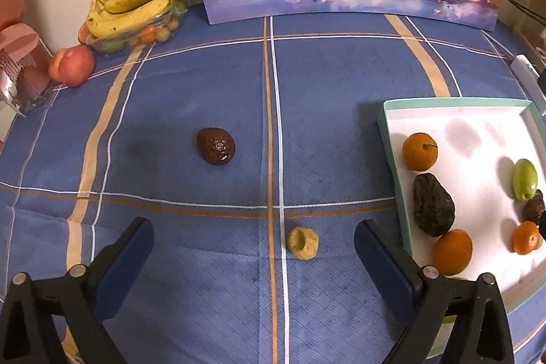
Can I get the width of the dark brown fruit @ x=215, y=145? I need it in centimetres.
Around 3.5 cm.
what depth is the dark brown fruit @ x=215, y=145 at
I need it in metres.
Around 0.210 m.
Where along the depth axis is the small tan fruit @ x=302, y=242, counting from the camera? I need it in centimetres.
Around 16.3 cm.
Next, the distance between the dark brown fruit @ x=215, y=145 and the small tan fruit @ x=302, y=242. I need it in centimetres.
Around 10.9 cm.
